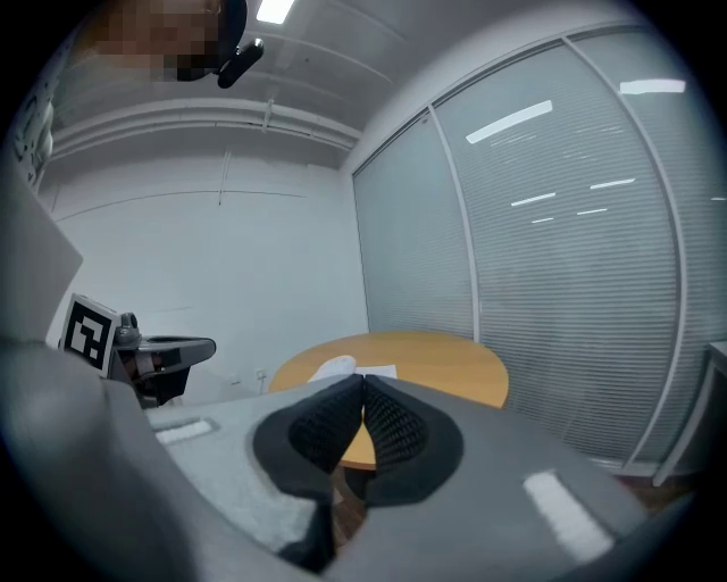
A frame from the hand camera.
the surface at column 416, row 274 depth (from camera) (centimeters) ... 124
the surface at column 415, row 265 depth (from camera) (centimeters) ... 124
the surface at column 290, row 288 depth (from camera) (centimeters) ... 160
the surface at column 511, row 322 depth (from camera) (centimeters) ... 73
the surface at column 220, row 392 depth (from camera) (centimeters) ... 117
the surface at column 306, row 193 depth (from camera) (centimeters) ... 175
